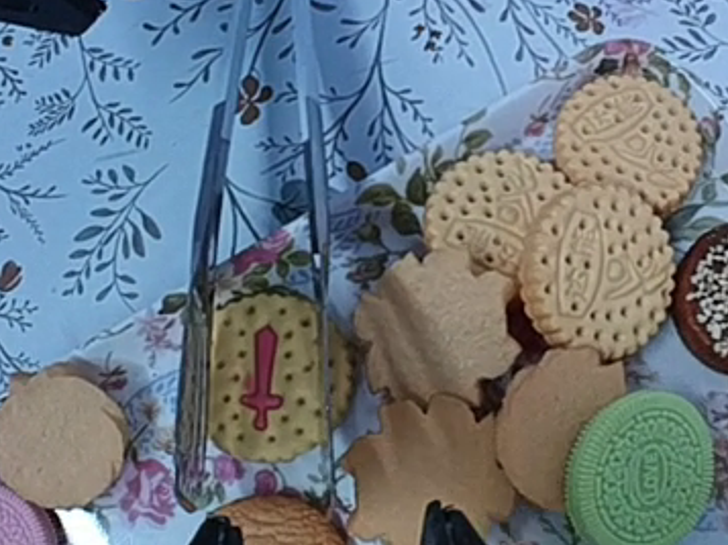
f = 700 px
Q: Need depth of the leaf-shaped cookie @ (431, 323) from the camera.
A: The depth is 17.5 centimetres.
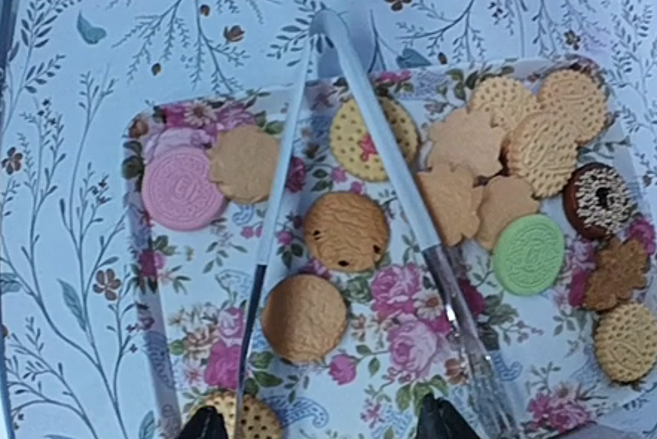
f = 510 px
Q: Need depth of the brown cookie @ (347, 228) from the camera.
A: The depth is 25.5 centimetres.
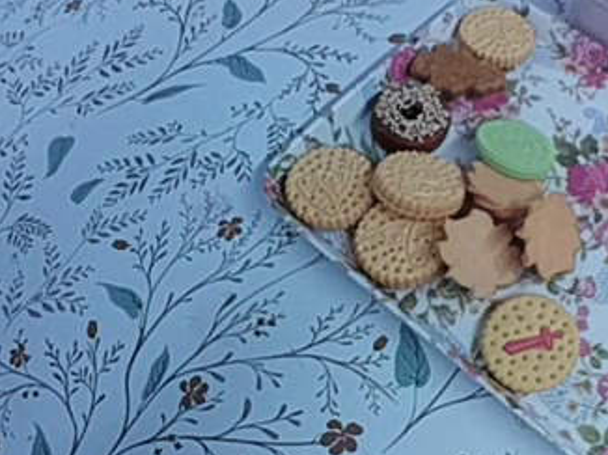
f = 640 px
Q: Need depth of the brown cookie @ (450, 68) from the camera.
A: The depth is 35.8 centimetres.
